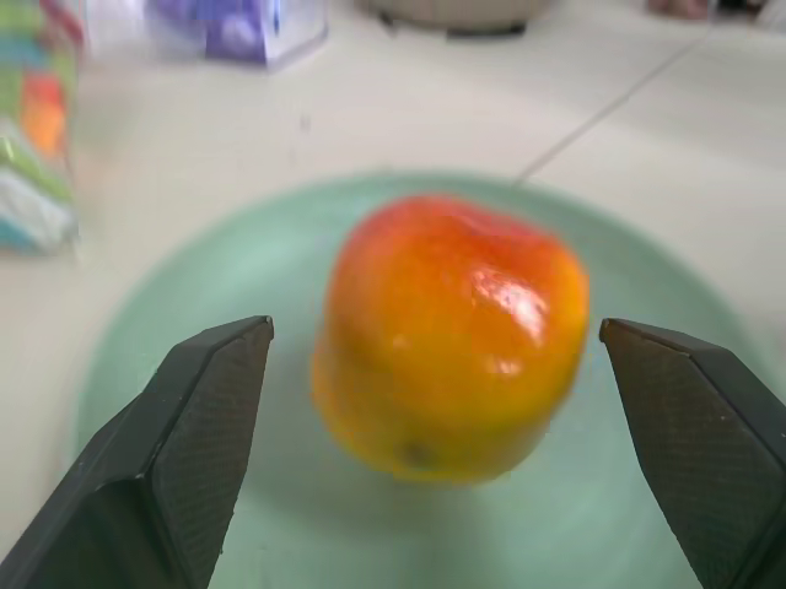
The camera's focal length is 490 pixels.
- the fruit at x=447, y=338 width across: 5 cm
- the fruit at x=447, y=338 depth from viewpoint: 9 cm
